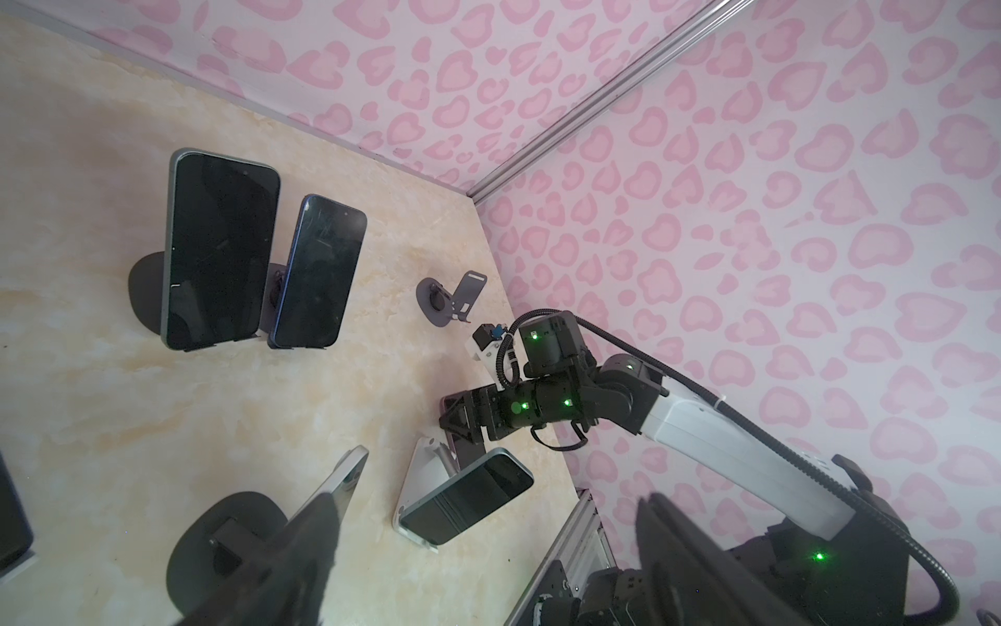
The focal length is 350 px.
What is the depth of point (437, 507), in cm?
37.9
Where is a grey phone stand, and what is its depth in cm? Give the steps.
Position in the image: (452, 298)
Opposite edges: (419, 304), (478, 295)
Size in the image = √((478 - 419)² + (304 - 295)²) = 60 px
True size ≈ 10.0 cm
Distance from the camera = focal length × true size / size in the image = 350 × 10.0 / 60 = 58.3 cm
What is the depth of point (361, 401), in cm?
42.6
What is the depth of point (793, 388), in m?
0.62
